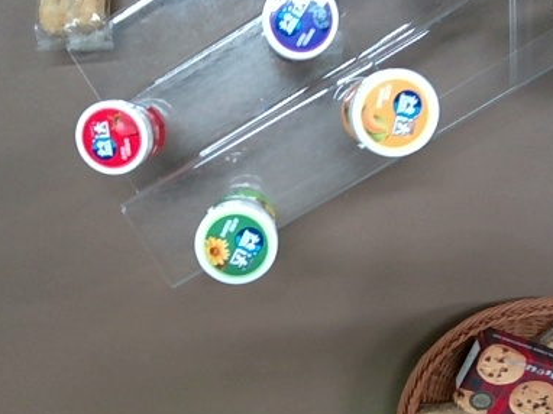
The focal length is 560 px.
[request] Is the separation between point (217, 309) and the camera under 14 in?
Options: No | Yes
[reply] No
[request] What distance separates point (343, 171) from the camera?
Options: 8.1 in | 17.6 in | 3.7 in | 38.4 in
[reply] 17.6 in
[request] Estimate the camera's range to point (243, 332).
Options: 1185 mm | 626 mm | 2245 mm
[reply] 626 mm
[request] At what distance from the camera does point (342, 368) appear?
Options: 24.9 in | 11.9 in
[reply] 24.9 in
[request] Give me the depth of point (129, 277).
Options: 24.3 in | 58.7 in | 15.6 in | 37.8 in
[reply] 24.3 in
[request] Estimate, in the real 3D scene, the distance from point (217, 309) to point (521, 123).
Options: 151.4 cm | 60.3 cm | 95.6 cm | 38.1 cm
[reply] 38.1 cm
